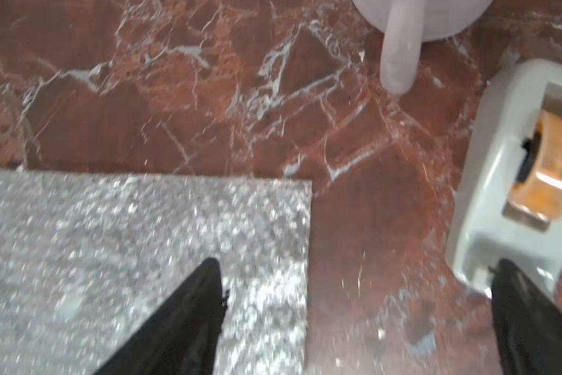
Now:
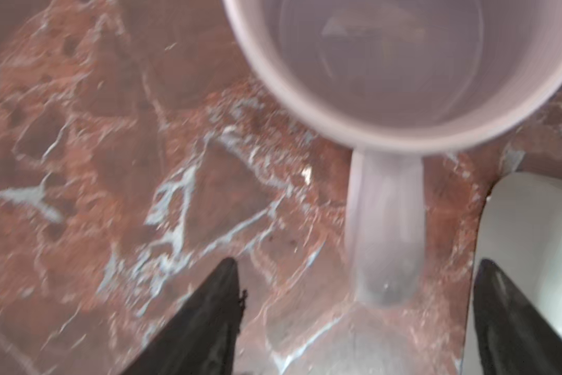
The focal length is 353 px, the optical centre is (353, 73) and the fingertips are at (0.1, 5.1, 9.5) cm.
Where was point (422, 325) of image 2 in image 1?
[431, 163]
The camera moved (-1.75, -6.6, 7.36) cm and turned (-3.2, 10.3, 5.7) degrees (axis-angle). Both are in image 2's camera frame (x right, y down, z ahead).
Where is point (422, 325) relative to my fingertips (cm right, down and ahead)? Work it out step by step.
Match in image 1: (431, 163)
Lens distortion: small
Corrected for the turn = (431, 163) rotated by (3.2, -10.3, -5.7) degrees = (373, 136)
Parallax in y = 136 − 325 = -189 px
Pixels from centre = 136 − 73 = 63 px
Depth = (focal length × move down − pixels from centre × move ahead) ÷ parallax = (353 × (-6.6) − 63 × 7.36) ÷ (-189) = (-2329.8 − 463.68) ÷ (-189) = -2793.48 ÷ (-189) = 14.8 cm
Right of the camera ≈ 2.9 cm
Down from the camera ≈ 9.9 cm
From the fingertips = (right, down, depth) − fingertips = (2.9, 9.9, 14.8) − (0.1, 5.1, 9.5) = (2.8, 4.8, 5.3) cm
Between the fingers? no
